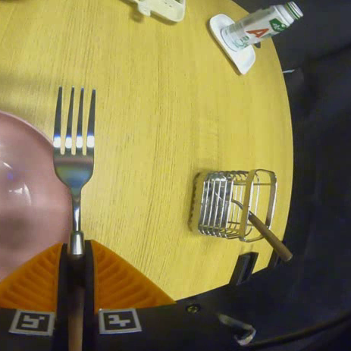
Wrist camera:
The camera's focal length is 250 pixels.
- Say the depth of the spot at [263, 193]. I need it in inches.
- I'd say 21.7 in.
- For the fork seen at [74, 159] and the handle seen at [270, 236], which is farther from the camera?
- Farther: the handle
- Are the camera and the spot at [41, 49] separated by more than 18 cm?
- Yep
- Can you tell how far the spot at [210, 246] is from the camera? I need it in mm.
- Its depth is about 429 mm.
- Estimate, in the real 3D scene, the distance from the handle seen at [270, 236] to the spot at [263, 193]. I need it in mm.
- That's roughly 238 mm.
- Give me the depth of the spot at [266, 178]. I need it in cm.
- Around 55.4 cm.
